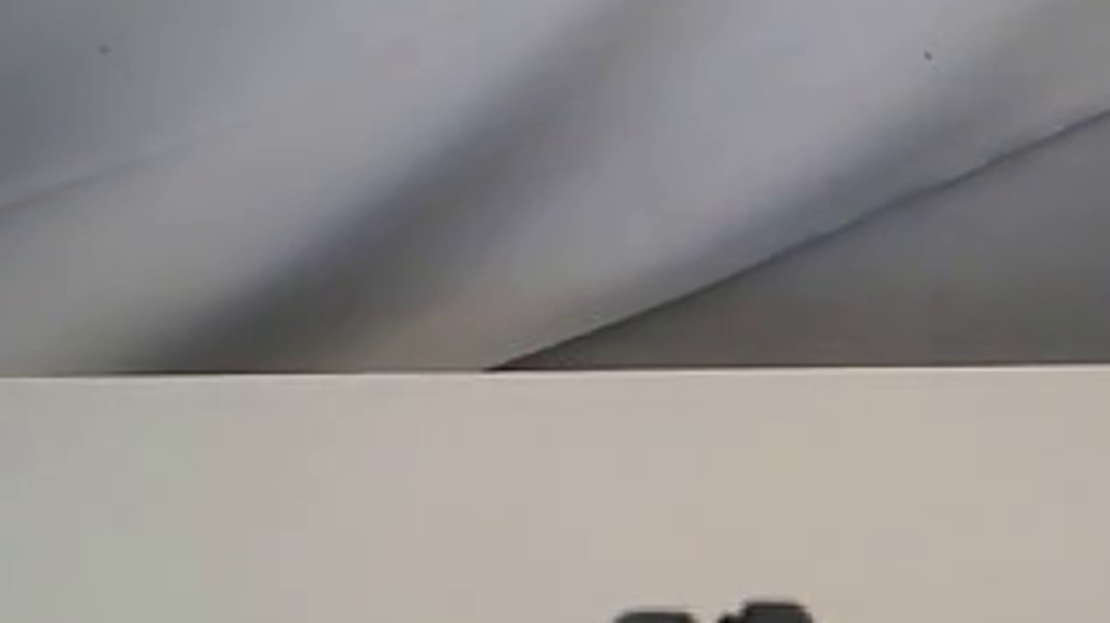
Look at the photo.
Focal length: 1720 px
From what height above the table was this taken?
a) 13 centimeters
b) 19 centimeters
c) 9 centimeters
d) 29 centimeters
d)

